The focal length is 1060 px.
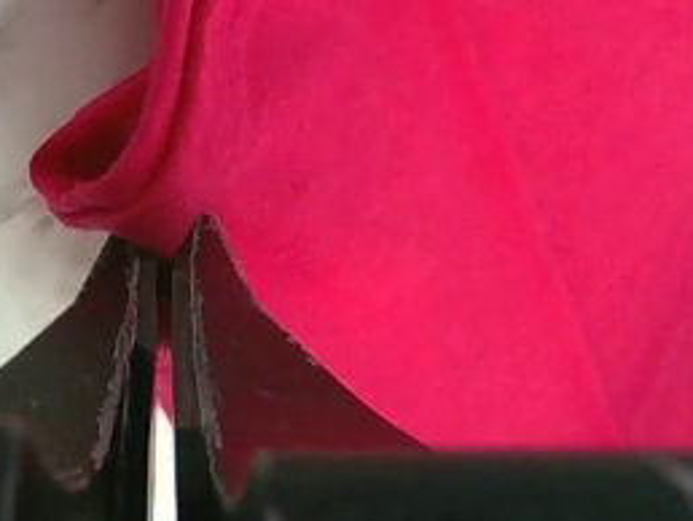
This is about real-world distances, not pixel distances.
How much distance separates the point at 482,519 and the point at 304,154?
0.179 metres

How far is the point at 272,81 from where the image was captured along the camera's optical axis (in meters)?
0.195

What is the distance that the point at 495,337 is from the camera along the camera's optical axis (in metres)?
0.297

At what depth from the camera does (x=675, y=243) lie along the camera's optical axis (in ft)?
1.187

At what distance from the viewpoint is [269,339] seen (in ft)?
0.334

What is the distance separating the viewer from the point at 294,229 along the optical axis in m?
0.217

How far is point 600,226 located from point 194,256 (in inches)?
8.41

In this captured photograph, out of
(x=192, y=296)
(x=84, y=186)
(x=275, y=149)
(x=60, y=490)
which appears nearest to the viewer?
(x=60, y=490)

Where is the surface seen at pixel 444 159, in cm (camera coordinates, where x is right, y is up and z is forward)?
(2.2, 2.4, 24.9)

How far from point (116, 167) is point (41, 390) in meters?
0.068

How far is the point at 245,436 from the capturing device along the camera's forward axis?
0.078m

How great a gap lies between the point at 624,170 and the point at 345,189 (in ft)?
0.407

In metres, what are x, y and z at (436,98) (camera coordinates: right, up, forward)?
(0.020, 0.036, 0.238)

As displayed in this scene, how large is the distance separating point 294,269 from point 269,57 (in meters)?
0.049

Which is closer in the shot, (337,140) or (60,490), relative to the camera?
(60,490)

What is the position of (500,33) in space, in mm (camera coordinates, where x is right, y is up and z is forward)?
(36, 53, 249)

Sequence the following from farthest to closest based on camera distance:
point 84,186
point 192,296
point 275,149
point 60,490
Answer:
1. point 275,149
2. point 84,186
3. point 192,296
4. point 60,490

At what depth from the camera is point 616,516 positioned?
3.5 cm

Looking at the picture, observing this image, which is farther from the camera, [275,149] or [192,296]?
[275,149]

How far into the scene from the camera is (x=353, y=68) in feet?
0.696

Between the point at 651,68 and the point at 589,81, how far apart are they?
0.032m

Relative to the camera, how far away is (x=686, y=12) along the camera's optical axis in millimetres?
312

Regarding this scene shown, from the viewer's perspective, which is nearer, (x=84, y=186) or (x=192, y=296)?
(x=192, y=296)
